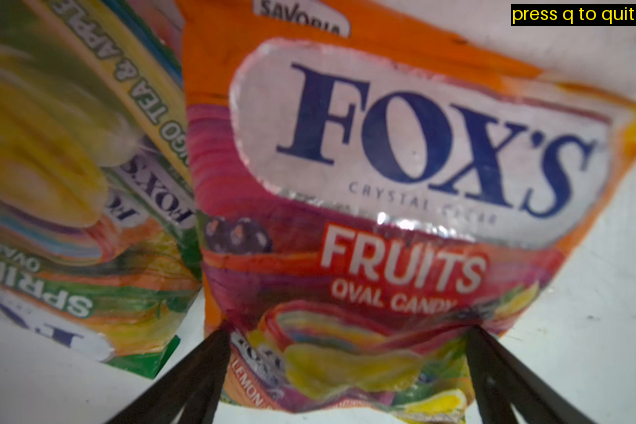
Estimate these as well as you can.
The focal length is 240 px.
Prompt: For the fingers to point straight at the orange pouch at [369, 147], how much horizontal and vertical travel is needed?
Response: Right by 0.7 centimeters / up by 7.4 centimeters

